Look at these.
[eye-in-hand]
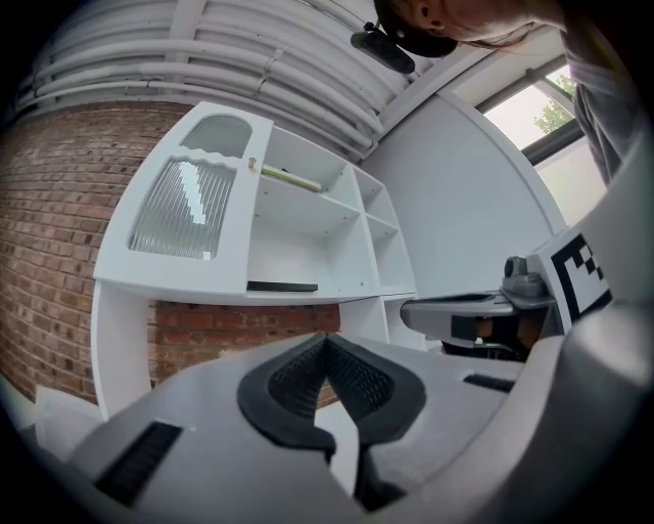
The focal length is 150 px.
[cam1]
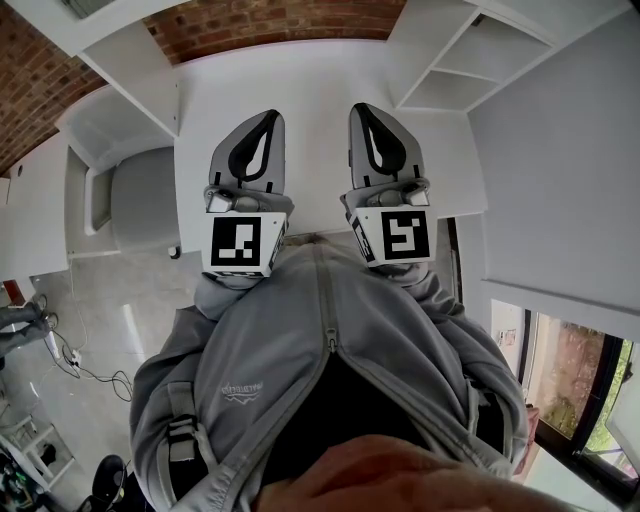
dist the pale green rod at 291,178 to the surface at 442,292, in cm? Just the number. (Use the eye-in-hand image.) 103.4
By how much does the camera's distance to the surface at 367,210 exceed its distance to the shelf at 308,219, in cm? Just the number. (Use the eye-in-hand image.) 33.7
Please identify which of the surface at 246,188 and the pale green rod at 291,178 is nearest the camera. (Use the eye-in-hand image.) surface at 246,188
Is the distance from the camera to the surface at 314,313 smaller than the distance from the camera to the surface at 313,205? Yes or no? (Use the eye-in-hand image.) No
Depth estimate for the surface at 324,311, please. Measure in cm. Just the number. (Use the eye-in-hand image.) 70.1
